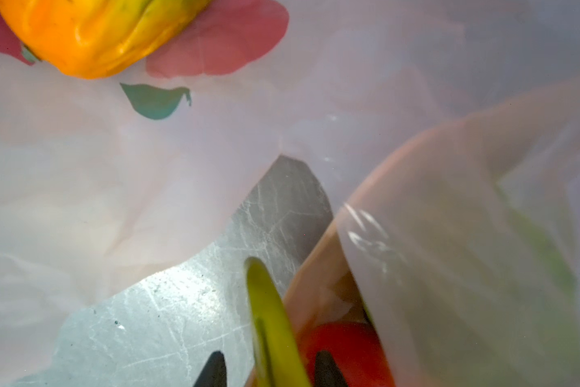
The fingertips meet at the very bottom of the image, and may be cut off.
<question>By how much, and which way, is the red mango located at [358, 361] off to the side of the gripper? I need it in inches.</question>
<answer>right 1.4</answer>
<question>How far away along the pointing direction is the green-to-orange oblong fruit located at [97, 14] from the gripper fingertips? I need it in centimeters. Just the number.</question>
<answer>2.7</answer>
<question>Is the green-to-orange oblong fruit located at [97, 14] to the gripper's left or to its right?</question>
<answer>left</answer>
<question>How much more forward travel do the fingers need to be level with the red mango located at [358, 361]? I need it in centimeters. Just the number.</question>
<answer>1.3</answer>
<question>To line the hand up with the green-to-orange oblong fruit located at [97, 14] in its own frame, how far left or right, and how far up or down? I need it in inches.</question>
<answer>left 1.8 / up 3.9</answer>
